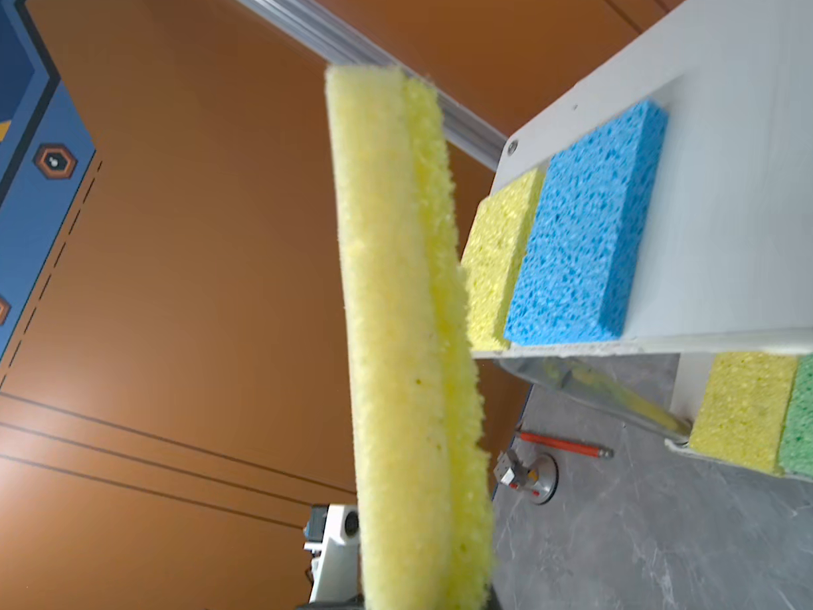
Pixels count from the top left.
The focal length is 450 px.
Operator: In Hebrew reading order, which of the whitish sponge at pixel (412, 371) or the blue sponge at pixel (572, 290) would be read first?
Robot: the blue sponge
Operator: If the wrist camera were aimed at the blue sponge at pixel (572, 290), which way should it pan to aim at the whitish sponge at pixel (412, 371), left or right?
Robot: left
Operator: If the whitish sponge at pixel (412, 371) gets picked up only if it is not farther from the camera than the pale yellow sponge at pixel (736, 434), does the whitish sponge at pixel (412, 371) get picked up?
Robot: yes
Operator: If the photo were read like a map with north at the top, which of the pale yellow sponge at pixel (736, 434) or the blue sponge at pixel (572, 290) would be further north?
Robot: the blue sponge
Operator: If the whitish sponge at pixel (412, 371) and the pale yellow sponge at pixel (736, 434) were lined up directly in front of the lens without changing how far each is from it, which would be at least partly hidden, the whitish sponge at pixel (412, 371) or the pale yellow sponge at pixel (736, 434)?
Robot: the pale yellow sponge
